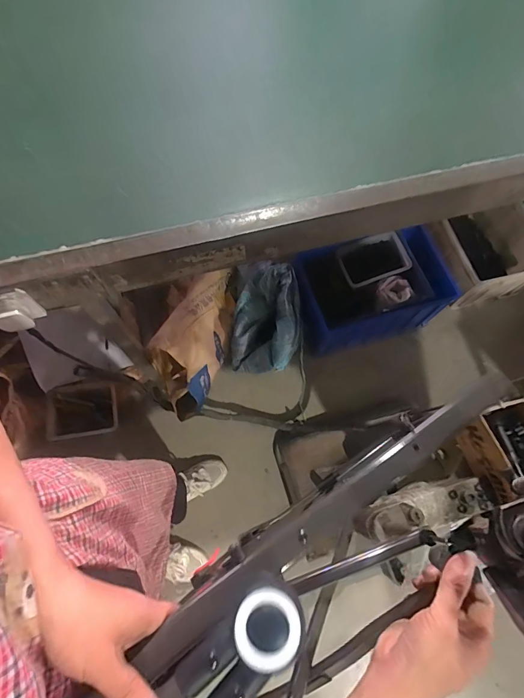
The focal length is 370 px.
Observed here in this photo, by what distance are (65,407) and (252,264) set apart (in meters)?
0.82

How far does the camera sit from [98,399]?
1.29 meters

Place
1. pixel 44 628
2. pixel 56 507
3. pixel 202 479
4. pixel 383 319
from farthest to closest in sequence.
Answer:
pixel 383 319 → pixel 202 479 → pixel 56 507 → pixel 44 628

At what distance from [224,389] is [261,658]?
3.729ft

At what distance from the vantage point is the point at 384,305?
50.88 inches

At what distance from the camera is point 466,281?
1.40 metres

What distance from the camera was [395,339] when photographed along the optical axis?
1.42 meters

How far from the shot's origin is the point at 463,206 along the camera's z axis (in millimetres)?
799

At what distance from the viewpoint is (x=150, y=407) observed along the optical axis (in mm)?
1336

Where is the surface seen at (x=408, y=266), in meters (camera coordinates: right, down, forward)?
(0.513, -0.288, 1.306)

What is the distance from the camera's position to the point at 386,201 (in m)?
0.71

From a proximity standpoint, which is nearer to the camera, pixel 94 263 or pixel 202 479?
pixel 94 263

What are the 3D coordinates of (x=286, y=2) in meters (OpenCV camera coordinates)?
(0.080, -1.107, 1.194)

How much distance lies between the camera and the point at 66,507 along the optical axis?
0.42 meters

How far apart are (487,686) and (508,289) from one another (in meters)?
1.32

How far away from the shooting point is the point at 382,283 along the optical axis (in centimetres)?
131.6

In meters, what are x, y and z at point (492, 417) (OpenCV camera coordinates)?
(0.319, 0.094, 0.518)

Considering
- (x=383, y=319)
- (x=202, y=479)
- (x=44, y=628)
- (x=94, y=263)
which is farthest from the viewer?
(x=383, y=319)

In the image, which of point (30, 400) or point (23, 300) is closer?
point (23, 300)

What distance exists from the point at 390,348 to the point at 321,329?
0.31m

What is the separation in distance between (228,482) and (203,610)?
981mm

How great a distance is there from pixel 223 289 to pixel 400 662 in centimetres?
124.5

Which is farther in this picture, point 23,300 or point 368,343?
point 368,343
